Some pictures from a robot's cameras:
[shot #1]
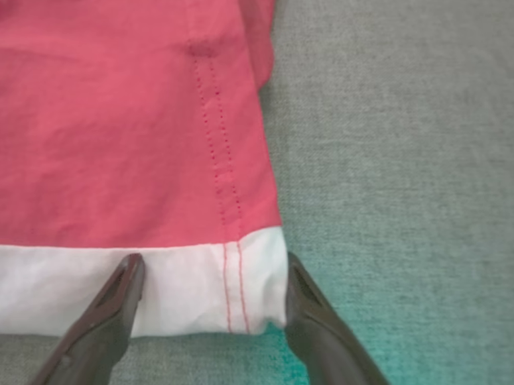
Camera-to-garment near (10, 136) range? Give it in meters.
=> The camera is 0.098m from the garment near (10, 136).
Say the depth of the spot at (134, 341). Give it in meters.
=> Around 0.090m.
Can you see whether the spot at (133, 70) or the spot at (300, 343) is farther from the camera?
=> The spot at (133, 70), it's more distant.
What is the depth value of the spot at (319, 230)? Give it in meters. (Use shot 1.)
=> Maybe 0.110m.
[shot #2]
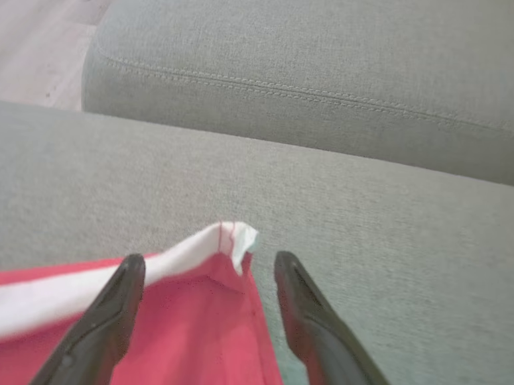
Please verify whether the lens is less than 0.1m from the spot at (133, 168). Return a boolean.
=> False
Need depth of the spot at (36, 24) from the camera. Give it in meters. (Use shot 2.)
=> I'd say 0.988m.
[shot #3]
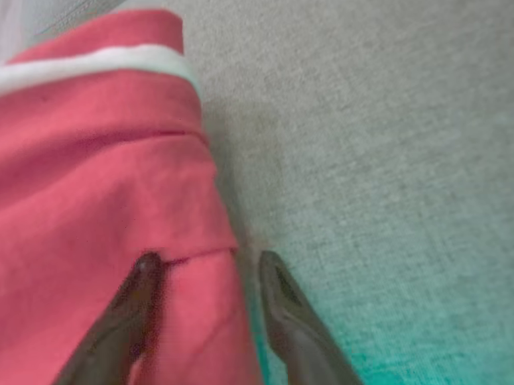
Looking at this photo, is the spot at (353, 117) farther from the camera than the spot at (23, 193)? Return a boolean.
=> True
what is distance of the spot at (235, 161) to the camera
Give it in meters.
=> It's 0.123m away.
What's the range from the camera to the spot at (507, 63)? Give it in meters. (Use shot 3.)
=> 0.109m.
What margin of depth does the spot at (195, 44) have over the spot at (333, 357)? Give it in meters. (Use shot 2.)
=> Roughly 0.290m.
